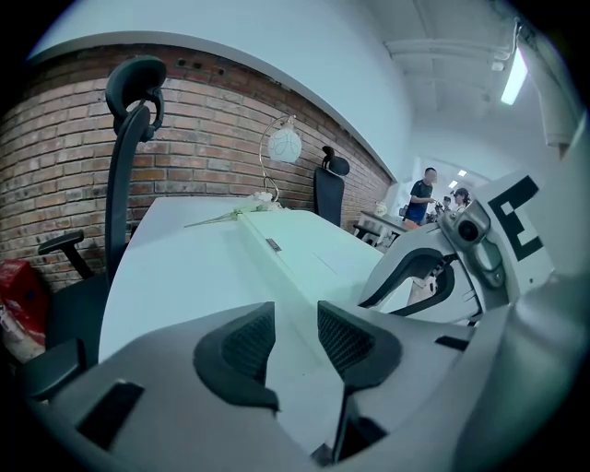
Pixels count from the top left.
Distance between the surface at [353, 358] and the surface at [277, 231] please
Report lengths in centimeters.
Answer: It's about 22 centimeters.
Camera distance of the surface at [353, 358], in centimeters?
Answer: The depth is 7 centimeters.
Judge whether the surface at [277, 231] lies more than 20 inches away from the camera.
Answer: No
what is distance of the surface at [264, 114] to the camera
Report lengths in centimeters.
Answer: I'd say 59 centimeters.
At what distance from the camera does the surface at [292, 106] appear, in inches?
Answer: Roughly 26 inches from the viewpoint.
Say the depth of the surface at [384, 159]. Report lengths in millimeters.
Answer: It's about 1451 millimeters away.
